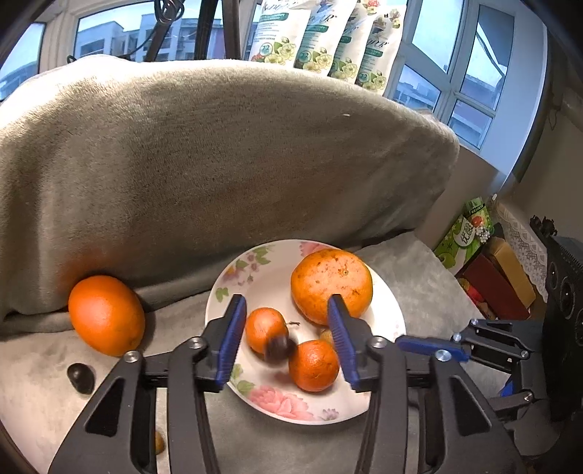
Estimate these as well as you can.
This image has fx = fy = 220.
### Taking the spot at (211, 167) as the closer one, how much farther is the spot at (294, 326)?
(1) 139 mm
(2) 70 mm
2

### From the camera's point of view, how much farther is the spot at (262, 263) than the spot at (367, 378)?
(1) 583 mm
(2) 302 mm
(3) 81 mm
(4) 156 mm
4

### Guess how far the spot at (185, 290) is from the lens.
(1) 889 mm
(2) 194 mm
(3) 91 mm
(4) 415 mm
2

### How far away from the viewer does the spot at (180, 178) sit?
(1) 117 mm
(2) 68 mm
1

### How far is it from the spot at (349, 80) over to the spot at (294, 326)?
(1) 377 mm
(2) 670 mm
1

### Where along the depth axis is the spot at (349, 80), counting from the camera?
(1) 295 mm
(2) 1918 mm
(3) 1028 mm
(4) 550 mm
1

